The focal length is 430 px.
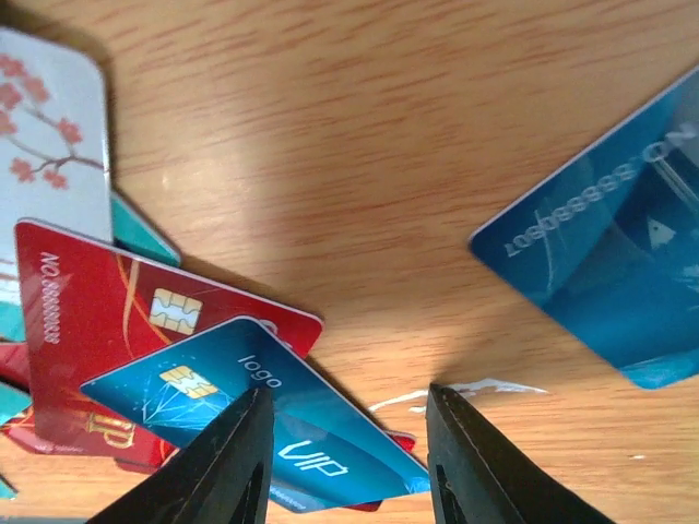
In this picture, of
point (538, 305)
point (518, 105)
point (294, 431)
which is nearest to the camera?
point (518, 105)

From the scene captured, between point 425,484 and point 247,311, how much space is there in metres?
0.080

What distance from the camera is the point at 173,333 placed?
0.276ft

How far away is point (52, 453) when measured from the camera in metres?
0.133

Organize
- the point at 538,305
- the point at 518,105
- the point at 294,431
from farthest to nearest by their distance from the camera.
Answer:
the point at 294,431
the point at 538,305
the point at 518,105

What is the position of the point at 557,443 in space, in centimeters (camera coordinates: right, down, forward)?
(5.1, 4.4, 10.2)

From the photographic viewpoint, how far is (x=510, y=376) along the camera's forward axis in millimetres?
87

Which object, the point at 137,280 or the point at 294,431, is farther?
the point at 294,431

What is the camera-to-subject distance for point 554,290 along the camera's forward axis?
0.231 feet

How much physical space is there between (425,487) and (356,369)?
57 millimetres

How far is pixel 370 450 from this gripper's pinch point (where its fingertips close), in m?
0.022

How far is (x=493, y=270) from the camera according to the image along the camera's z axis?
0.069 m

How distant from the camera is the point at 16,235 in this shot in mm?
70

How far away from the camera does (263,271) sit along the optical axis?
0.244 feet

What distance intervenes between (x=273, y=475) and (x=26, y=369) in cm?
6.8

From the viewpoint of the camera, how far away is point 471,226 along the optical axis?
2.53 inches

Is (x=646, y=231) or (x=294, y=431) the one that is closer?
(x=646, y=231)

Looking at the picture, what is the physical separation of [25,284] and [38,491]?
0.132m

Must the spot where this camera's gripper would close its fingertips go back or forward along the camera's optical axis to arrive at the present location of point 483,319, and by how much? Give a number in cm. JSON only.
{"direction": "back", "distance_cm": 1.8}

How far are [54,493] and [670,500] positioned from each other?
0.205 m

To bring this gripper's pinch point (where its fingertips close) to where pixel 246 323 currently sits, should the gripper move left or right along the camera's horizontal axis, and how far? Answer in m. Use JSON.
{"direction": "left", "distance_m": 0.019}

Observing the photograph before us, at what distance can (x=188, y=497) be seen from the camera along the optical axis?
0.054 metres

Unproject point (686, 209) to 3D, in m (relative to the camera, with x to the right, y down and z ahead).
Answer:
(0.047, -0.007, 0.058)

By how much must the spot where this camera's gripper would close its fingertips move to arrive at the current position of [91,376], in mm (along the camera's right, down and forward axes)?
(-59, -7, 2)

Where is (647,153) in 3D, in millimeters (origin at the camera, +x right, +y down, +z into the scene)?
(38, -13, 54)

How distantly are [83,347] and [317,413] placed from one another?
5.3 cm

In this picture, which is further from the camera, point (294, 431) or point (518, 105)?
point (294, 431)
